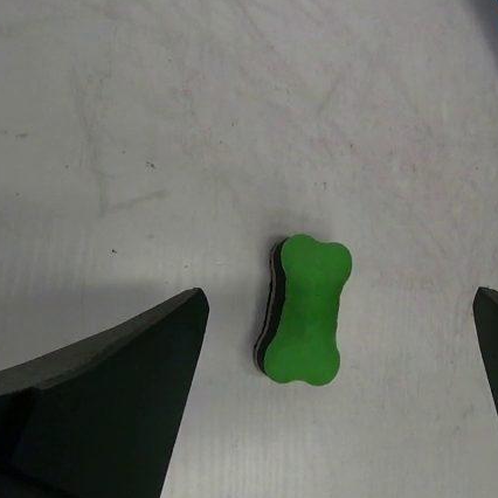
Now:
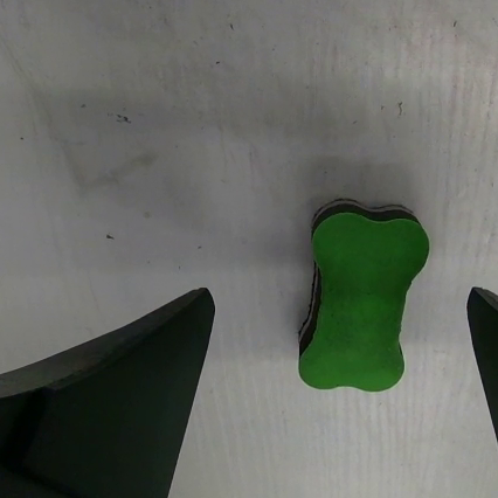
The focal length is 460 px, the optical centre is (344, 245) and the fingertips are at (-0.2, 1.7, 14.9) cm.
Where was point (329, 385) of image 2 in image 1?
[286, 378]
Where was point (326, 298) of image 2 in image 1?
[289, 296]
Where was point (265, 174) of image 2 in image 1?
[242, 216]
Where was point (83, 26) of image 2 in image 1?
[139, 106]
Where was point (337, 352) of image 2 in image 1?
[293, 345]
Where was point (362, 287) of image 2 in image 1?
[312, 288]
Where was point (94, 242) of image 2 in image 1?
[100, 255]
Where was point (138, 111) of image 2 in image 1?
[162, 162]
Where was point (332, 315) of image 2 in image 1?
[292, 310]
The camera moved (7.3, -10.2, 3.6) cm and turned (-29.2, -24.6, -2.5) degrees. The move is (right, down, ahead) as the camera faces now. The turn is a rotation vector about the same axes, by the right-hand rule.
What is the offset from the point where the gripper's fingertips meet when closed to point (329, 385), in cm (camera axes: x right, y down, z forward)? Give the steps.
Same point in image 1: (286, 378)
Lens distortion: small
Corrected for the turn = (286, 378) rotated by (29.2, 24.6, 2.5) degrees = (492, 137)
Shift in y = 137 - 385 = -248 px
Pixels from centre = 137 - 245 = -108 px
Depth = (focal length * move down - pixels from centre * move ahead) / shift = (460 * (-10.2) - (-108) * 3.6) / (-248) = (-4692 - (-388.8)) / (-248) = -4303.2 / (-248) = 17.4 cm
Right of the camera = (x - centre x) * depth / focal length = (329 - 344) * 17.4 / 460 = -0.6 cm
Down from the camera = (y - centre y) * depth / focal length = (385 - 245) * 17.4 / 460 = 5.3 cm
Offset = (right, down, depth) - fingertips = (-0.6, 5.3, 17.4) - (-0.2, 1.7, 14.9) = (-0.4, 3.6, 2.5) cm
Would the fingertips close on that exact spot? no
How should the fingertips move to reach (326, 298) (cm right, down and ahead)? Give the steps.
Same point in image 1: (289, 296)
Lens distortion: small
Corrected for the turn = (289, 296) rotated by (29.2, 24.6, 2.5) degrees = (504, 46)
Shift in y = 46 - 298 = -252 px
Pixels from centre = 46 - 245 = -199 px
Depth = (focal length * move down - pixels from centre * move ahead) / shift = (460 * (-10.2) - (-199) * 3.6) / (-252) = (-4692 - (-716.4)) / (-252) = -3975.6 / (-252) = 15.8 cm
Right of the camera = (x - centre x) * depth / focal length = (326 - 344) * 15.8 / 460 = -0.6 cm
Down from the camera = (y - centre y) * depth / focal length = (298 - 245) * 15.8 / 460 = 1.8 cm
Offset = (right, down, depth) - fingertips = (-0.6, 1.8, 15.8) - (-0.2, 1.7, 14.9) = (-0.4, 0.1, 0.9) cm
Would the fingertips close on that exact spot? yes
